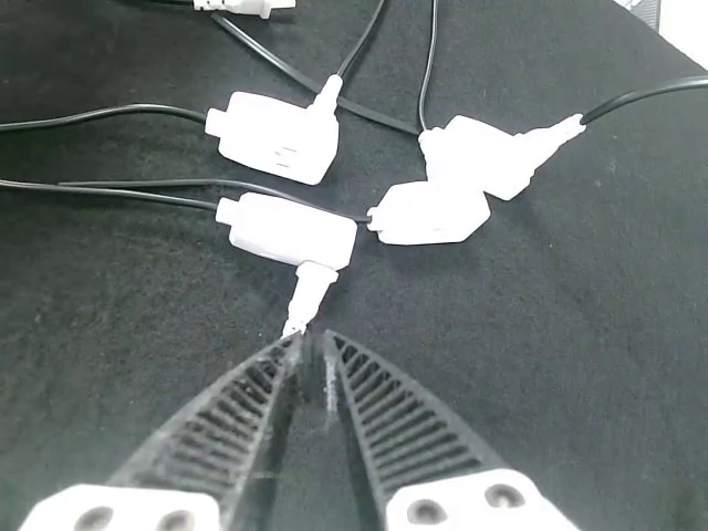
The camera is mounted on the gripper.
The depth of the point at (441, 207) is 218 millimeters.
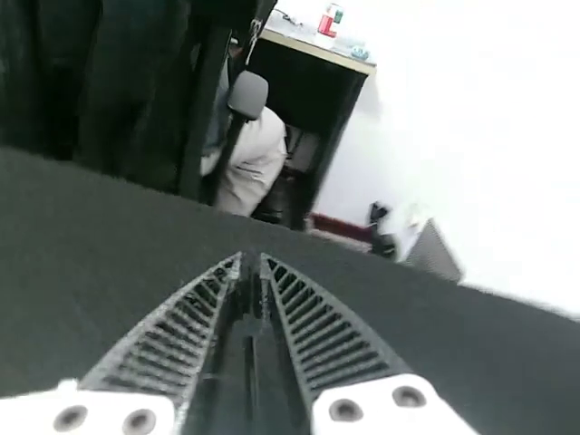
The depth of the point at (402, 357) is 170 millimeters.
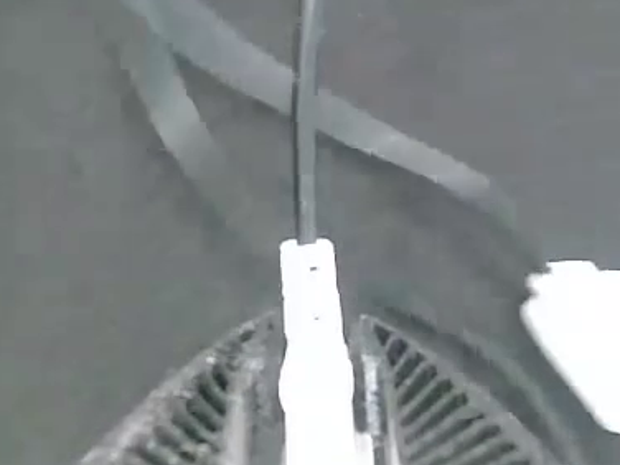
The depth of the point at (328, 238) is 183 millimeters.
